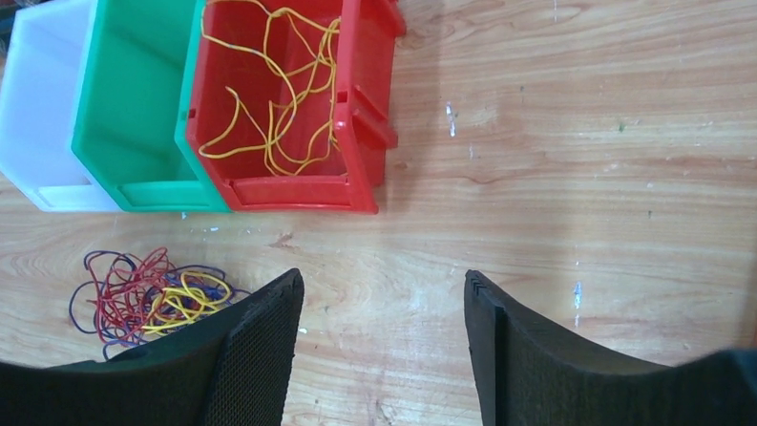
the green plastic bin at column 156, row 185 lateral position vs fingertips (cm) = left 18.9
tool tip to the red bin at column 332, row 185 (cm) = 12.9
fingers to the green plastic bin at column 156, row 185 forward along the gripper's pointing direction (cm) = 15.1
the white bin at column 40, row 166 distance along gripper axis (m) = 0.211
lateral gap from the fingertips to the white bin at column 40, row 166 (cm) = left 33.8
